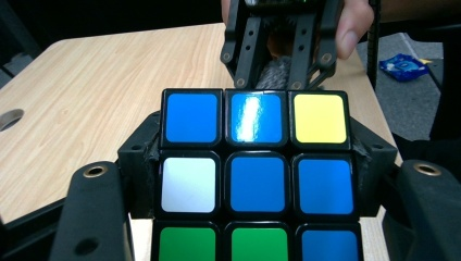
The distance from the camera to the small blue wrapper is 1.33 m.
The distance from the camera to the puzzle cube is 0.07 m.
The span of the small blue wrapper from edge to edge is 0.20 m.
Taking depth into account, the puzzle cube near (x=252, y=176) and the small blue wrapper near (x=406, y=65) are 1.64 m apart.
